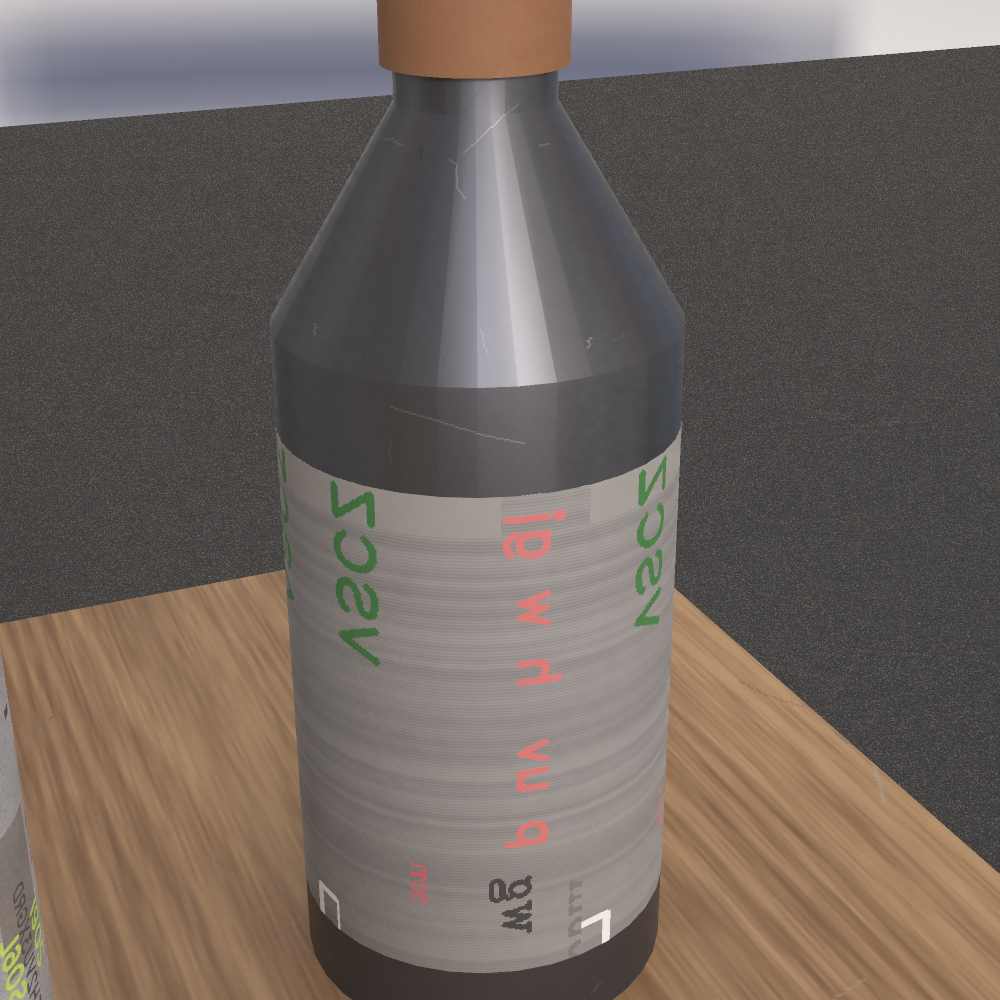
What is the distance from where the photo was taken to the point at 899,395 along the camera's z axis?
8.115 ft

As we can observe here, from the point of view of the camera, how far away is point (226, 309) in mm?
2880

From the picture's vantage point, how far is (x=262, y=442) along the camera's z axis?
7.587ft

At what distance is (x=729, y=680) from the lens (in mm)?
400

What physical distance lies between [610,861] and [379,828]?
0.136 feet

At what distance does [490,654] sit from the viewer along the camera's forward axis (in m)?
0.255

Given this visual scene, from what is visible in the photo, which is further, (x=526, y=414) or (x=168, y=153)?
(x=168, y=153)

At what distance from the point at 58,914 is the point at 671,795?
13.2 centimetres

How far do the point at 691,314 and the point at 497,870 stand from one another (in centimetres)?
262.2

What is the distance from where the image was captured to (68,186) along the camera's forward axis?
12.244 feet

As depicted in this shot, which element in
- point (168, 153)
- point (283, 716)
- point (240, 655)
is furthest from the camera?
point (168, 153)

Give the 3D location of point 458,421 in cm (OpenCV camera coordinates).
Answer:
(-0.6, -1.2, 23.8)

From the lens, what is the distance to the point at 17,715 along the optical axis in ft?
1.268

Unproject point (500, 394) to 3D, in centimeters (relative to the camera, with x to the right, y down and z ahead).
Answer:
(0.0, -1.6, 23.7)

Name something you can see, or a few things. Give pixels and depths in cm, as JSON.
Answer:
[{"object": "bottle", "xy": [479, 533], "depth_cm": 24.6}]

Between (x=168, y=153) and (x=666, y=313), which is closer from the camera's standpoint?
(x=666, y=313)

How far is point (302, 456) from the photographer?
256 mm

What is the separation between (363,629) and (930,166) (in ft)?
12.675
